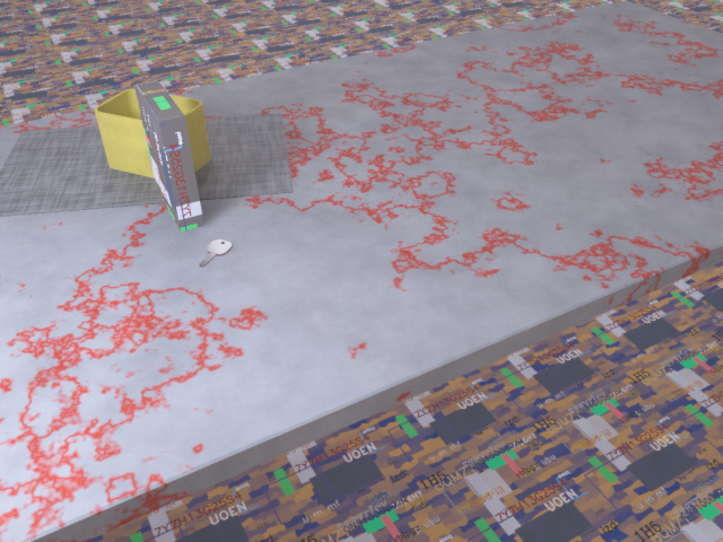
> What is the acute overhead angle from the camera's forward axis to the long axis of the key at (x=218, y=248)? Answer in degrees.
23
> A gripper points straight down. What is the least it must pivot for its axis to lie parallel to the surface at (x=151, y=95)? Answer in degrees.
90
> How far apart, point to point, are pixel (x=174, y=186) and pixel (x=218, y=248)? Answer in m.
0.08
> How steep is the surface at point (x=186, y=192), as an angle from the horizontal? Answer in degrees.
90
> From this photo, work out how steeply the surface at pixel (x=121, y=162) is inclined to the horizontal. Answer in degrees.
90
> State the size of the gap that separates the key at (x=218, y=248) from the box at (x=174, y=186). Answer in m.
0.03
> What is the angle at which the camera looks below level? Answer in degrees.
38
